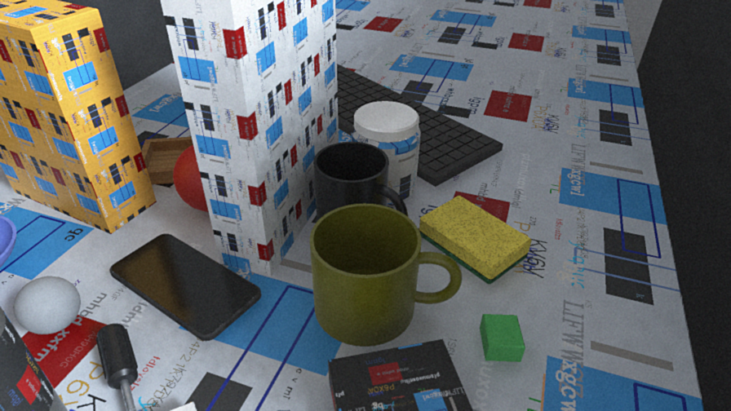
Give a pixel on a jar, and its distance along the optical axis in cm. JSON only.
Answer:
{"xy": [392, 139], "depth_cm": 51.8}

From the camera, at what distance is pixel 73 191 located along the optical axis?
0.51 m

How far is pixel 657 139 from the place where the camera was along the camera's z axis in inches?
42.01

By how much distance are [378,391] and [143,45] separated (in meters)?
0.90

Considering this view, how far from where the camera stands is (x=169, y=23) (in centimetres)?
34.8

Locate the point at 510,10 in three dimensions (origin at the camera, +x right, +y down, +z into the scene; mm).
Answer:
(340, -459, 1173)

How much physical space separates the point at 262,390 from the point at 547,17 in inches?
41.72

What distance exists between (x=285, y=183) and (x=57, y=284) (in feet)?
0.67

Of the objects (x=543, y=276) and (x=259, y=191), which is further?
(x=543, y=276)

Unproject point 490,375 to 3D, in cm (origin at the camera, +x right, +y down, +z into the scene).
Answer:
(10.0, 13.5, 39.7)

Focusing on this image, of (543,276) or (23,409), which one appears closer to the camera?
(23,409)

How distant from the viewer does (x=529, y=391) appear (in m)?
0.39

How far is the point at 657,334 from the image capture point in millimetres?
431

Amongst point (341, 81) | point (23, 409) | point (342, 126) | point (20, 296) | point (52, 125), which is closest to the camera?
point (23, 409)

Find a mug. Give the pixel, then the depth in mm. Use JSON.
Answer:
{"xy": [370, 252], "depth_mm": 470}

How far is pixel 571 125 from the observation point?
2.385 feet

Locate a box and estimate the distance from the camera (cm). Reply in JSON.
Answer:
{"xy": [68, 116], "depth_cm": 44.4}

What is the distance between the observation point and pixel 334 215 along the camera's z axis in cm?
43.1

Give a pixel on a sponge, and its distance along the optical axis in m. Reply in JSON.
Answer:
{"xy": [475, 238], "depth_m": 0.490}

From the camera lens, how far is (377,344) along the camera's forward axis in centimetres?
41.8

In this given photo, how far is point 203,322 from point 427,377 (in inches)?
7.70
